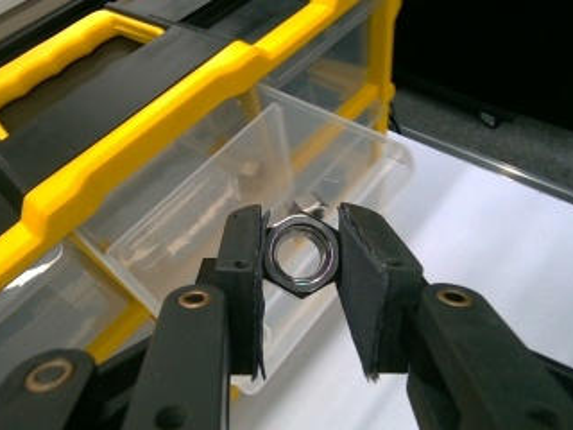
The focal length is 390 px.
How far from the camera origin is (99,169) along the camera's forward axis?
6.25 inches

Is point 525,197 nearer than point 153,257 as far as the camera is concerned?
No

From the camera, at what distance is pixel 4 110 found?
0.222 m

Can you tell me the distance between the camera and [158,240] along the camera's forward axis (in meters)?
0.181

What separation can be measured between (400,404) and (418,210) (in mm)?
226

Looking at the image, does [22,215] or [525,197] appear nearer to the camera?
[22,215]

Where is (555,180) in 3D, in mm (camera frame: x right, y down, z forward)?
(770, -100, 1161)

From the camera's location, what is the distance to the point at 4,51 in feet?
2.497

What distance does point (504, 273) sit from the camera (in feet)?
1.411

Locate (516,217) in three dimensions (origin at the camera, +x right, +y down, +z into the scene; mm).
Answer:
(265, 3, 465)

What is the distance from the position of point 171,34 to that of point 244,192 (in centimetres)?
9.6

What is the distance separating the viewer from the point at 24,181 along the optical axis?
0.155m

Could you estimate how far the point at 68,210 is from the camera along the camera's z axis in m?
0.152

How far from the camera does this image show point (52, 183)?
0.152 meters

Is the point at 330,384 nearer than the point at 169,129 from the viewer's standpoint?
No

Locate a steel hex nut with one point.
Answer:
[301, 251]

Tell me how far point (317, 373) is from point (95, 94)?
32.9 cm

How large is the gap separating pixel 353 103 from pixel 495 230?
0.860 feet

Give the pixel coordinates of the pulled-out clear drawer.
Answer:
(239, 171)
